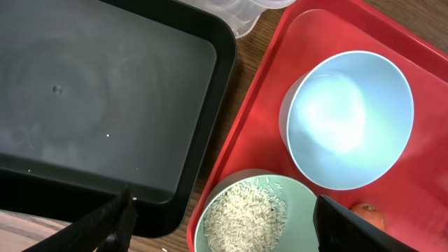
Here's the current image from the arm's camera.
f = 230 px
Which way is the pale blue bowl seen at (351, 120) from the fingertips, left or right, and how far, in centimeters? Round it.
right by 14cm

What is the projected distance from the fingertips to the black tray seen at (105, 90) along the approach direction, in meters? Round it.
around 0.13m

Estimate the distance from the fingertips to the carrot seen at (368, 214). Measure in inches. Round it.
around 9in

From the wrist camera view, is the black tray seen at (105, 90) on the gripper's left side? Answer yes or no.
yes

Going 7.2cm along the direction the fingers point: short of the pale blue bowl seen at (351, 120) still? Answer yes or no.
yes

